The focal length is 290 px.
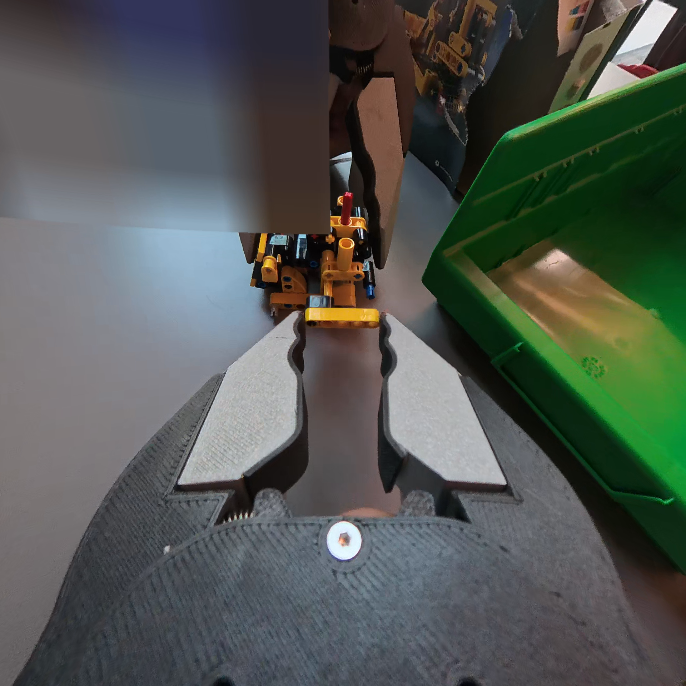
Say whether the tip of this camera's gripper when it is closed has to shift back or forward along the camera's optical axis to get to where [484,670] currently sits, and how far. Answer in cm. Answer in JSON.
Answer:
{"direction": "back", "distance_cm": 11.5}

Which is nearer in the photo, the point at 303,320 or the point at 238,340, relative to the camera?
the point at 303,320

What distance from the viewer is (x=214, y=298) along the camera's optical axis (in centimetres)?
18.8

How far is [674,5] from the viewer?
39.41 inches

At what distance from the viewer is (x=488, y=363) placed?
0.184 m

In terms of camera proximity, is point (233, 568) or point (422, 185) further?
point (422, 185)

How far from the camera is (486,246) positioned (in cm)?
17.6

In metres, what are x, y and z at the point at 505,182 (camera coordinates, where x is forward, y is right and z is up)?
(0.134, 0.076, 0.075)

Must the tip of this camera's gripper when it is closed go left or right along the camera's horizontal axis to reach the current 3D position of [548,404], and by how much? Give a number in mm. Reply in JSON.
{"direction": "right", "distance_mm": 99}

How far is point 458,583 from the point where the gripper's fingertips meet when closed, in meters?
0.121

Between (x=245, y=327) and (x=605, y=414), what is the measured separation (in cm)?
18.6

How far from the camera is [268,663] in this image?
3.8 cm

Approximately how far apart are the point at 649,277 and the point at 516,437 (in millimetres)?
258

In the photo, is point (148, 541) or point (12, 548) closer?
point (148, 541)

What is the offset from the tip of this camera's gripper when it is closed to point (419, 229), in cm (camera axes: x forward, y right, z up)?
(7.7, 6.2, 7.7)

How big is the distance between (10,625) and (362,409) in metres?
0.170

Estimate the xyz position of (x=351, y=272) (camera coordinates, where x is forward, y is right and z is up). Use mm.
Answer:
(157, 5, 38)

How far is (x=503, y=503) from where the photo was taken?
5.9 cm

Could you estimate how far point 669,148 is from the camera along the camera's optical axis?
0.235m

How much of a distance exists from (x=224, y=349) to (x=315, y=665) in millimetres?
157

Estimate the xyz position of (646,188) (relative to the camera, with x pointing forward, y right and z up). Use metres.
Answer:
(0.268, 0.282, 0.144)

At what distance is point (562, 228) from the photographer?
237 mm

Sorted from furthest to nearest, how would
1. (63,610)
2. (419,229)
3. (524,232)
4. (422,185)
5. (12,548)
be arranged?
(422,185) > (419,229) > (524,232) > (12,548) > (63,610)

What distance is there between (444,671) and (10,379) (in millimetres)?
228

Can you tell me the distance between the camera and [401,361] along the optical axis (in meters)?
0.100

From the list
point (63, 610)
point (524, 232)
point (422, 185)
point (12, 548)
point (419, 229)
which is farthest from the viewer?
point (422, 185)
